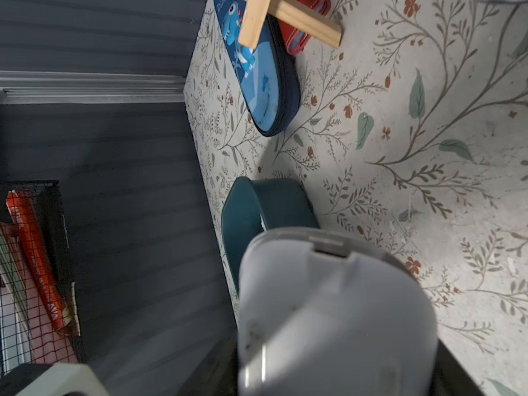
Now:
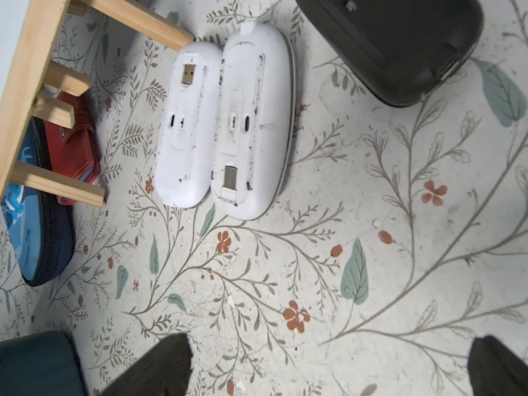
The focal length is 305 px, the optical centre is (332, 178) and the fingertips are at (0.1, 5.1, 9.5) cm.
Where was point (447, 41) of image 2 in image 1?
out of view
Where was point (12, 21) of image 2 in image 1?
out of view
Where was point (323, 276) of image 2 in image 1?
out of view
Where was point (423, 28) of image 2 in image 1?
out of view
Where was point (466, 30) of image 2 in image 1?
out of view
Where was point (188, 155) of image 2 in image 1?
out of view
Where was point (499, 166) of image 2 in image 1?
out of view
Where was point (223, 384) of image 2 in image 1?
out of view
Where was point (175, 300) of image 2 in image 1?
[453, 147]
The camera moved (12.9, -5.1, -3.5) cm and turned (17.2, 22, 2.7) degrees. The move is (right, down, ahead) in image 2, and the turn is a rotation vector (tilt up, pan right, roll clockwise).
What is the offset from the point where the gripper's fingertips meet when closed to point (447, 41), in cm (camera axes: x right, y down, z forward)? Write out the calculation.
Match in image 1: out of view, so can't triangulate
Estimated depth ~ 12.2 cm
Right of the camera ~ 4.6 cm
Down from the camera ~ -5.1 cm
From the fingertips = (right, down, depth) - fingertips = (4.6, -5.1, 12.2) - (0.1, 5.1, 9.5) = (4.5, -10.2, 2.7) cm
Would the fingertips close on that exact spot? no
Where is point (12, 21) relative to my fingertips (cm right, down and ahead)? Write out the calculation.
Match in image 1: out of view, so can't triangulate
Estimated depth ~ 18.7 cm
Right of the camera ~ -19.6 cm
Down from the camera ~ -9.0 cm
From the fingertips = (right, down, depth) - fingertips = (-19.6, -9.0, 18.7) - (0.1, 5.1, 9.5) = (-19.7, -14.1, 9.2) cm
Would the fingertips close on that exact spot? no
